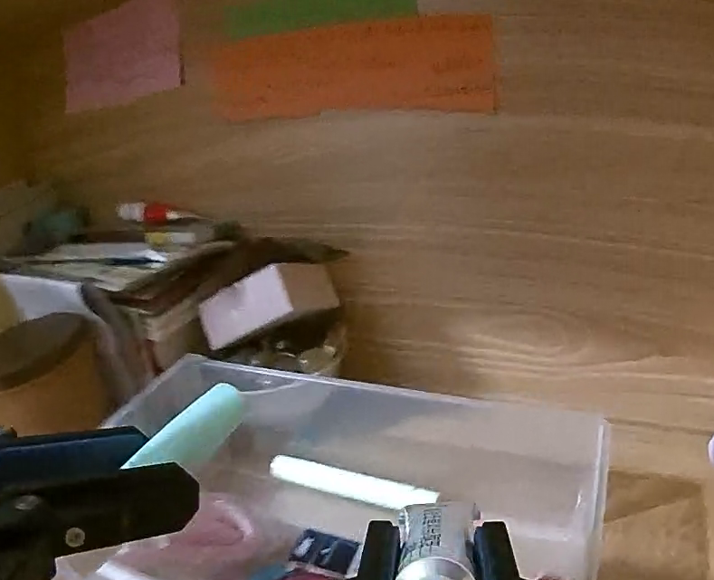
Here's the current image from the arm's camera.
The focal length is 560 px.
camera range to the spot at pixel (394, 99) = 13.8 inches
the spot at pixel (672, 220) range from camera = 11.9 inches
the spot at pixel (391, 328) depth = 16.2 inches
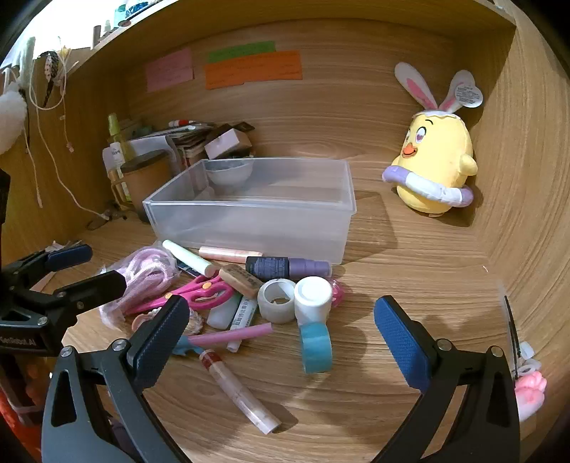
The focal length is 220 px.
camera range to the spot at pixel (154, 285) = 8.3 inches
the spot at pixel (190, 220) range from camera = 9.8 inches
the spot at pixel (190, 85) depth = 14.9 inches
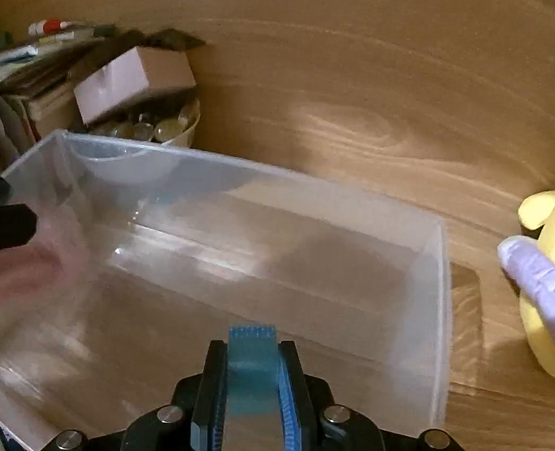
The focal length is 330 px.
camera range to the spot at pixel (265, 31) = 8.6 inches
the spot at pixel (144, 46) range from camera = 7.9 inches
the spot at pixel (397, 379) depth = 5.4 inches
